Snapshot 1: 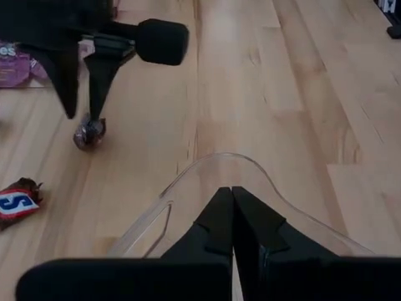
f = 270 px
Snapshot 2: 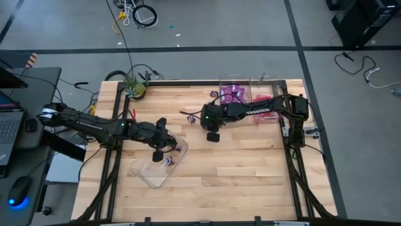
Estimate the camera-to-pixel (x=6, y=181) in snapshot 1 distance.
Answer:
around 271 mm
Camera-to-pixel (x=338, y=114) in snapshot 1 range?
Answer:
around 332 mm
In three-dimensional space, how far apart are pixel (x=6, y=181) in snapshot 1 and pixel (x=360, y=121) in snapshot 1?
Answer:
around 399 mm
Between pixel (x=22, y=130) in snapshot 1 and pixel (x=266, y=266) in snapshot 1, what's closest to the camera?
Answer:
pixel (x=266, y=266) in snapshot 1
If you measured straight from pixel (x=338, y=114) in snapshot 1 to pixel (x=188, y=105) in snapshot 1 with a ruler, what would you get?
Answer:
around 186 mm
